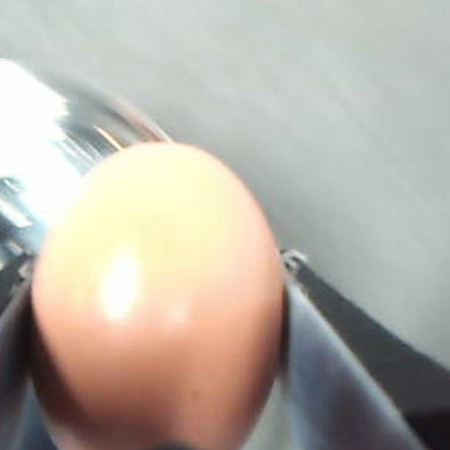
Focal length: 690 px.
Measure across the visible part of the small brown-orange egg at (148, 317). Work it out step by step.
Actual size ≈ 3.9 cm
Opposite edges: (34, 317), (280, 317)
Apparent size = 280 - 34 = 246 px
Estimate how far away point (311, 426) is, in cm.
10.7
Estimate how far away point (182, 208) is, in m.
0.106
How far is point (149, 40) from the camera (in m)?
0.537
